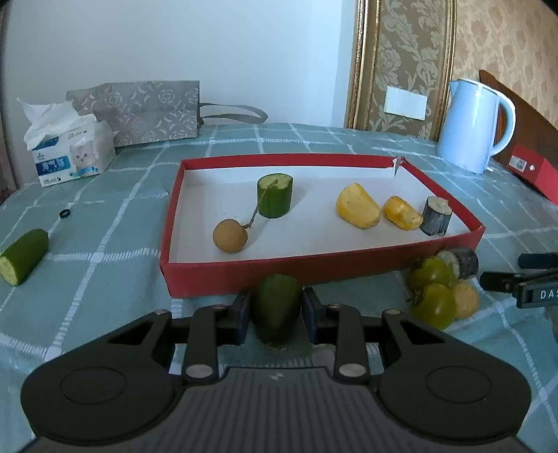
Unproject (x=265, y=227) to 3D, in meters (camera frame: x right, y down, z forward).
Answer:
(-0.010, -0.004, 0.248)

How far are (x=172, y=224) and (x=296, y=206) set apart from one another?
0.133 meters

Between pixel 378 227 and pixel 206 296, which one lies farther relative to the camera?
pixel 378 227

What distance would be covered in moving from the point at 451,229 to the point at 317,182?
0.183m

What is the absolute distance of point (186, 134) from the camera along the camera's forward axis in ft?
1.494

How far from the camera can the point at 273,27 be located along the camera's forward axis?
0.604 metres

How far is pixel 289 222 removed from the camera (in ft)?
0.842

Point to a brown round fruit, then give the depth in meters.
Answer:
[230,235], 0.202 meters

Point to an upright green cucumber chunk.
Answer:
(274, 196)

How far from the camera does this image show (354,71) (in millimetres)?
630

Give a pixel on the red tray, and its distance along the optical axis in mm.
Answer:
(324,270), 185 mm

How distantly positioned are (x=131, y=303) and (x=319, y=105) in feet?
2.639

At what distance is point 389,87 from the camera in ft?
2.218

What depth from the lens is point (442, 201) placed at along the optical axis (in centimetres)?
26.3

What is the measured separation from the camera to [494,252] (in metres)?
0.243

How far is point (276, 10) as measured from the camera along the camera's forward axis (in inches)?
22.48

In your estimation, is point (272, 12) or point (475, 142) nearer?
point (475, 142)

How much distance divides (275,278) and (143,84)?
46.9 cm

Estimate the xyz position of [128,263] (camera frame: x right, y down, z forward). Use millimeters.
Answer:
(-127, 27, 197)

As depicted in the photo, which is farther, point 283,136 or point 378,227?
point 283,136
